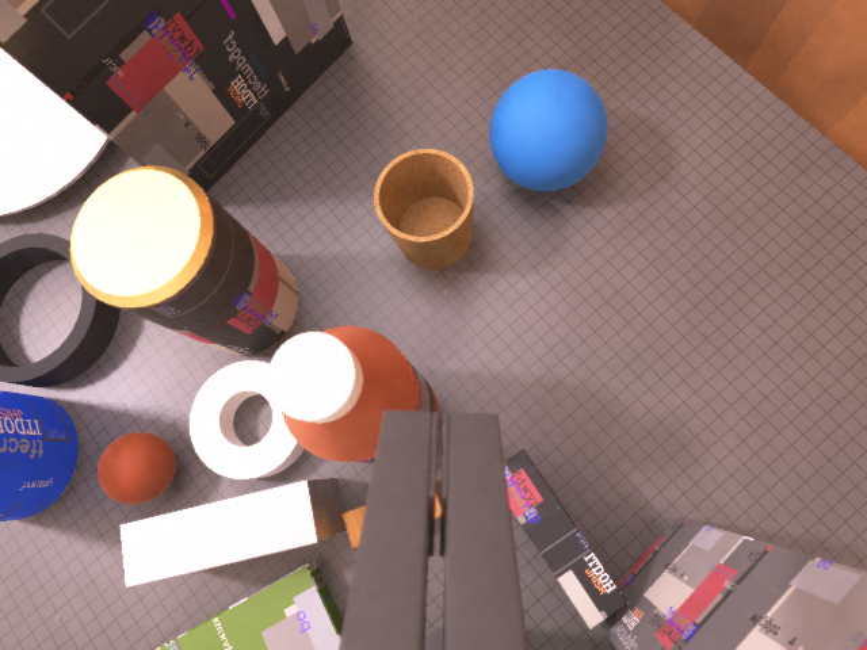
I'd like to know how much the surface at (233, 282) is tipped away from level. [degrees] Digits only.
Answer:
90
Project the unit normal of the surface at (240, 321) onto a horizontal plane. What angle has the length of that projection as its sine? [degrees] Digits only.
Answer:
90
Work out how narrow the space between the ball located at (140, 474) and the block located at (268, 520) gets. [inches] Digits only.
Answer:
0.5
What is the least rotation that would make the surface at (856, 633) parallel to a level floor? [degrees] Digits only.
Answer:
90
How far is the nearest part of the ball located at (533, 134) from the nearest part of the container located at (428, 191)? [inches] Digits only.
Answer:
1.0
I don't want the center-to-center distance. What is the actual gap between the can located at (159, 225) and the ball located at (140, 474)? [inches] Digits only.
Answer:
2.3
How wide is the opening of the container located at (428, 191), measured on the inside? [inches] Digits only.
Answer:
1.9
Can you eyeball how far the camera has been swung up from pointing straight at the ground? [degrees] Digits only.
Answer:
15
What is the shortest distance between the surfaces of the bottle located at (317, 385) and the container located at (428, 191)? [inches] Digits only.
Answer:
2.3
